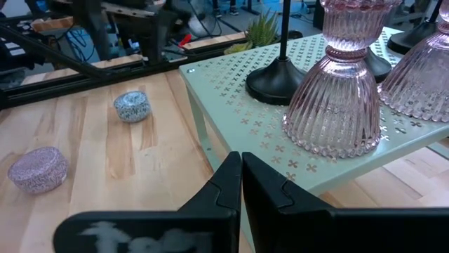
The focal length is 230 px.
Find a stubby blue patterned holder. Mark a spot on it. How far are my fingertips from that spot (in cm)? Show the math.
Where the fingertips would meet: at (246, 164), depth: about 10.9 cm
Stubby blue patterned holder: at (131, 105), depth: about 41.4 cm
Ahead = object depth - fingertip depth = 41.4 - 10.9 = 30.5 cm
Right of the fingertips: about -17.8 cm
Down from the fingertips: about -5.6 cm
Total distance = sqrt(ahead^2 + right^2 + down^2) = sqrt(30.5^2 + (-17.8)^2 + (-5.6)^2) = 35.8 cm
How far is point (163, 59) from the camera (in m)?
0.61
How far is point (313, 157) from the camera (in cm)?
15.3
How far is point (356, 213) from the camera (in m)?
0.03
